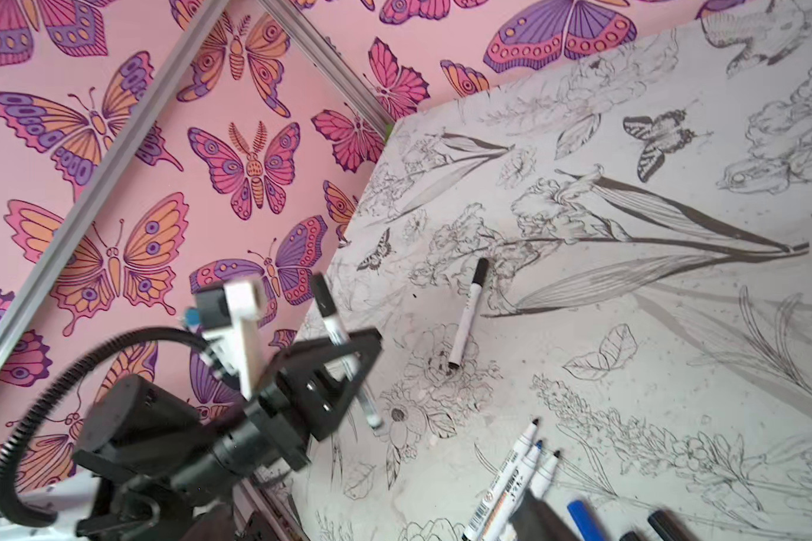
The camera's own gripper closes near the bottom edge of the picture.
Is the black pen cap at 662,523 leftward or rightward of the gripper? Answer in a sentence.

To reach the black pen cap at 662,523, the hand has to go right.

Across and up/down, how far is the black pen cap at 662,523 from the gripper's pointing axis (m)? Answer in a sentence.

To center the black pen cap at 662,523 on the tool axis, the gripper moves 0.205 m to the right and 0.170 m down.

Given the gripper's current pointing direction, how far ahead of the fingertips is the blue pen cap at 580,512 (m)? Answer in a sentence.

Projected onto the approach axis, the distance from the fingertips to the blue pen cap at 580,512 comes to 0.148 m.

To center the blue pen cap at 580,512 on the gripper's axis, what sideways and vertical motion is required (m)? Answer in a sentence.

Aligning the claw with the blue pen cap at 580,512 in the tool frame takes 0.166 m to the right and 0.197 m down.

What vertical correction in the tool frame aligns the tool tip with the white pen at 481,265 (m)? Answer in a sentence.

The TCP, moving up or down in the end effector's frame to center on the white pen at 481,265, needs to go 0.102 m down.

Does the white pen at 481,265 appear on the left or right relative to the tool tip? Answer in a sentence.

In the photo, the white pen at 481,265 is found to the right of the gripper.

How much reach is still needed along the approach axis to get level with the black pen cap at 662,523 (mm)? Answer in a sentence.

In the gripper's forward direction, the gap from the tips to the black pen cap at 662,523 measures 120 mm.

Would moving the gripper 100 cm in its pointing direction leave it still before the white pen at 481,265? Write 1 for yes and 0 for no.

0

